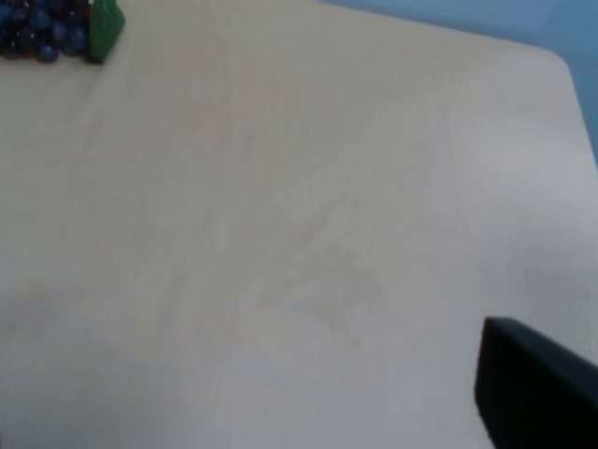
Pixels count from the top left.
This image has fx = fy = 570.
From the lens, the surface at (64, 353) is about 36 centimeters away.
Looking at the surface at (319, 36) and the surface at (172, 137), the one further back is the surface at (319, 36).
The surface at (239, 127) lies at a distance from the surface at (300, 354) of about 20 centimeters.
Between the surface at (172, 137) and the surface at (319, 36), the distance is 19 centimeters.
